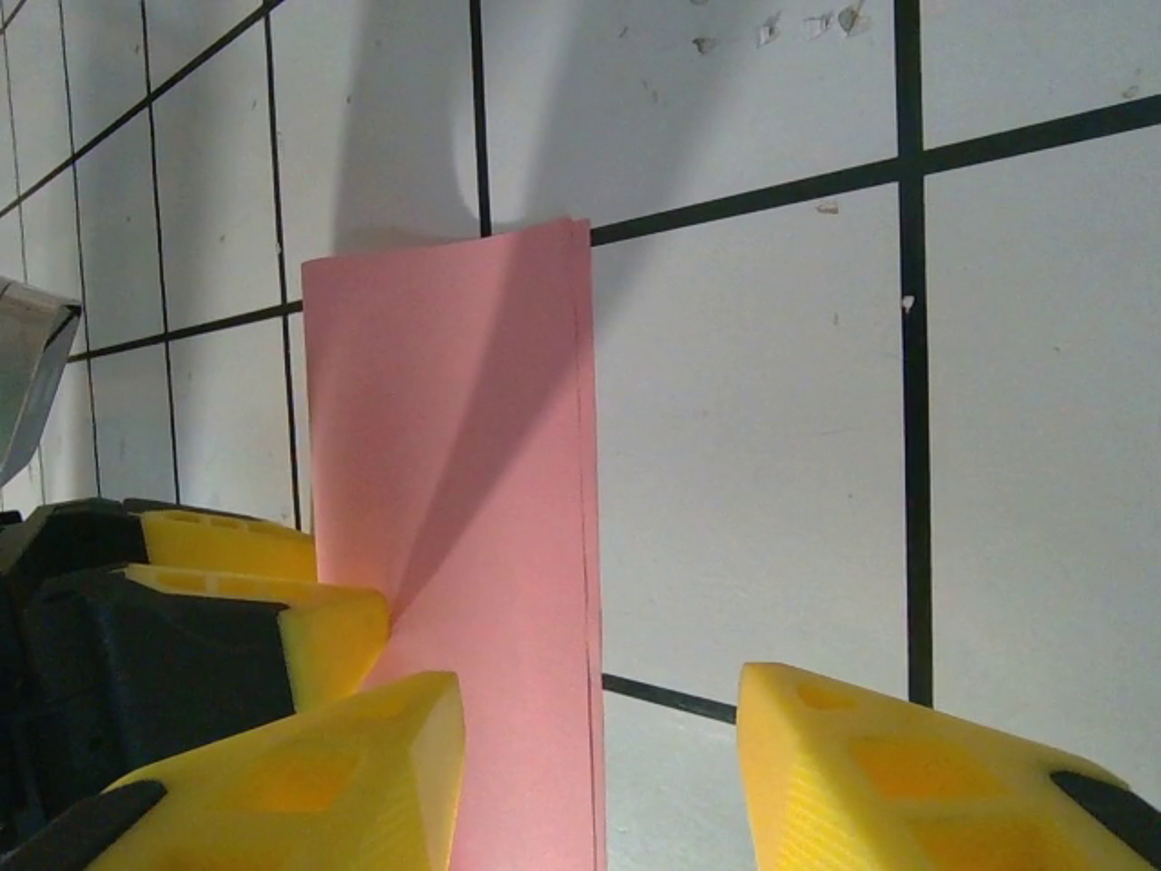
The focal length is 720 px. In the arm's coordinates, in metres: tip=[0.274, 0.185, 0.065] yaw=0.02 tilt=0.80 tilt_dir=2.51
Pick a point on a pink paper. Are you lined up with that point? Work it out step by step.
Pink paper: at (448, 352)
Spot straight below the gripper: (780, 618)
Offset right in the image ≈ -0.089 m
Offset up in the image ≈ 0.058 m
Image right, in the arm's axes = (cos(yaw), sin(yaw)) = (cos(0.02), sin(0.02)) = (1.000, 0.020)
Image up, in the arm's axes = (-sin(yaw), cos(yaw)) = (-0.020, 1.000)
Move = offset right × image right + offset up × image up = -0.089 × (1.000, 0.020) + 0.058 × (-0.020, 1.000) = (-0.090, 0.056) m
Target = tip + move = (0.274, 0.185) + (-0.090, 0.056) = (0.184, 0.241) m
Distance to move = √((-0.090)² + 0.056²) = 0.106 m
Lined up (within 0.02 m)? 0.106 ≥ 0.02, so no
